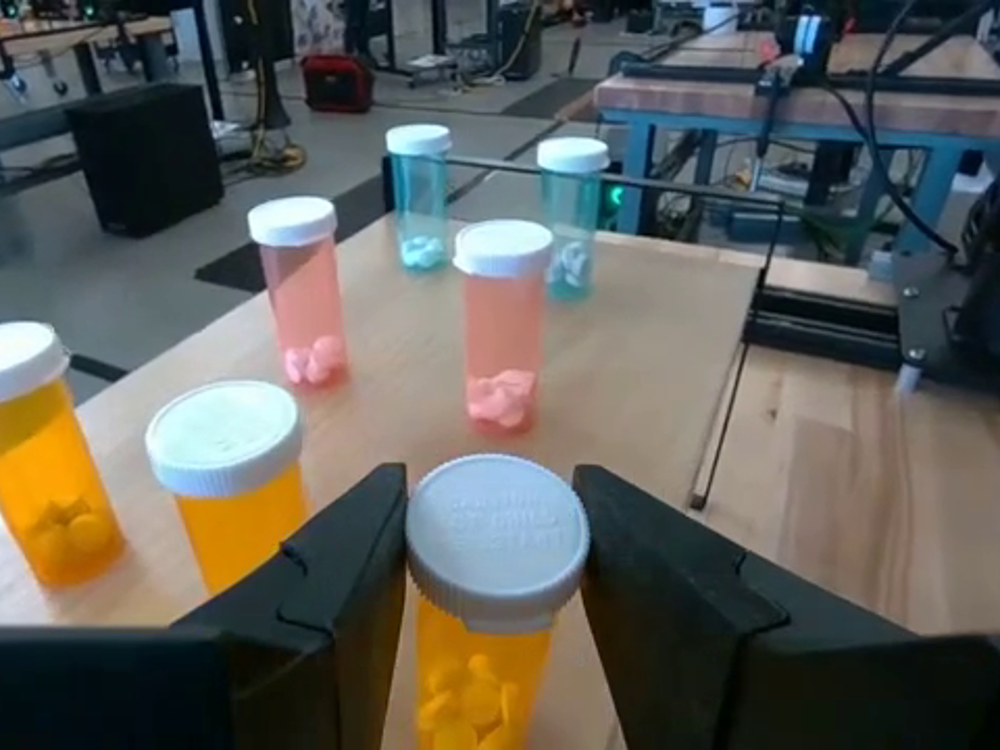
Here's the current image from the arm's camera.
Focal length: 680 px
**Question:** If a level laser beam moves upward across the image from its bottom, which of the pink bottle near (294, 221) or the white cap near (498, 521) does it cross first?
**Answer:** the white cap

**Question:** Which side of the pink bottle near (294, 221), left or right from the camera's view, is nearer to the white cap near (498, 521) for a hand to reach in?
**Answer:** right

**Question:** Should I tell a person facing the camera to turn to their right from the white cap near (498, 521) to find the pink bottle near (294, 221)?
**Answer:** yes

